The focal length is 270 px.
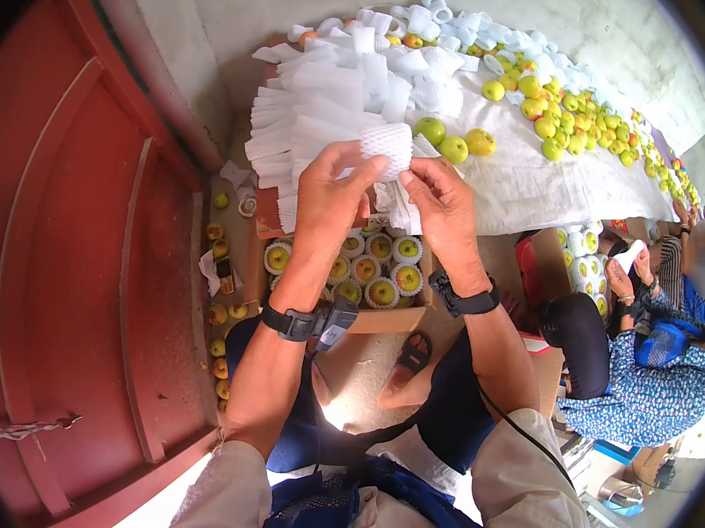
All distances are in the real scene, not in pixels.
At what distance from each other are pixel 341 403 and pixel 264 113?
0.824 meters

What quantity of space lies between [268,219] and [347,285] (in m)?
0.273

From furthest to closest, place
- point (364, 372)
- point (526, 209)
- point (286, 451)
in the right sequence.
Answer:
point (364, 372) > point (526, 209) > point (286, 451)

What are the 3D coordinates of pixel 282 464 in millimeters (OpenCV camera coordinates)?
(-118, 342, 356)

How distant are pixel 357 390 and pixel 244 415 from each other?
0.569 meters

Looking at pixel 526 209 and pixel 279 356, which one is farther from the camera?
pixel 526 209

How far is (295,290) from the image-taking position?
0.857 ft

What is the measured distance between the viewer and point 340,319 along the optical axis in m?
0.303

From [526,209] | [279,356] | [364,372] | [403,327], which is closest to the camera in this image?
[279,356]

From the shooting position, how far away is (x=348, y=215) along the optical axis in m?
0.258

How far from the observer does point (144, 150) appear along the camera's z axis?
0.518 m

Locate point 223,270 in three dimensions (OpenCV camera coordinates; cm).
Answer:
(-42.1, 2.0, 81.8)

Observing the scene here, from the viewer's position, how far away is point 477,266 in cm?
28.7

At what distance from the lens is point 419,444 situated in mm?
416

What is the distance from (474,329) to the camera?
1.048 ft

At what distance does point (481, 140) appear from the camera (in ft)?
1.591

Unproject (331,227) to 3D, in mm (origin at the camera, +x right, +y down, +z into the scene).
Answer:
(-19, -35, 253)

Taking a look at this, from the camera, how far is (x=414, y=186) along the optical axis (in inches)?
11.79

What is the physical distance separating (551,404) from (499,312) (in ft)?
1.965

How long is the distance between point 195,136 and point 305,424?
90.3 cm

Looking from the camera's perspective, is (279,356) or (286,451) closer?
(279,356)

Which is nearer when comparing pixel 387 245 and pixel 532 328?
pixel 387 245

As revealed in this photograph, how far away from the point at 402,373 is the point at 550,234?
66.5 centimetres
